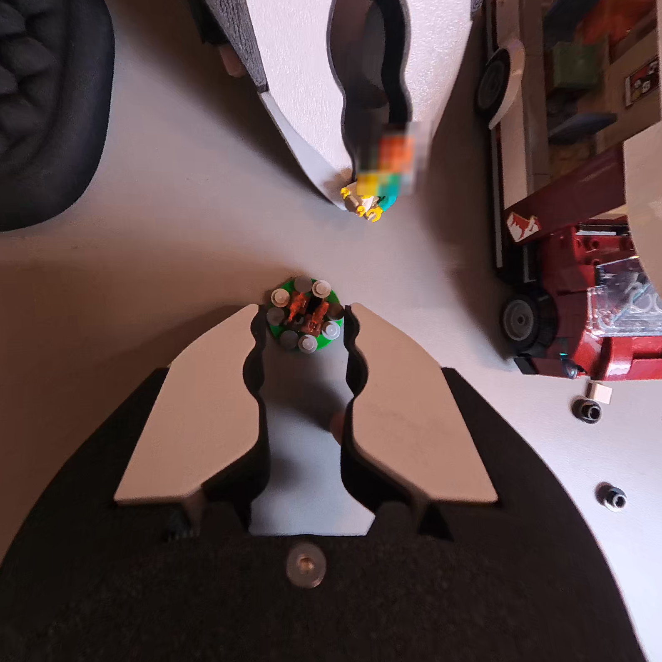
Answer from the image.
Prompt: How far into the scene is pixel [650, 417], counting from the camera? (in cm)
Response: Around 17.6 cm.

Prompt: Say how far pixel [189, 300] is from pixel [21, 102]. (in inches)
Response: Around 3.6 in.

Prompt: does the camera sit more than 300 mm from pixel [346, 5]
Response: No.

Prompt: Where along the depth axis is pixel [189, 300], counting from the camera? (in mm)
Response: Around 141 mm.

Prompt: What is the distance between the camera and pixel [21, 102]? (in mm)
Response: Around 114 mm.

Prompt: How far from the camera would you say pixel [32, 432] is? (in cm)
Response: Around 12.8 cm.

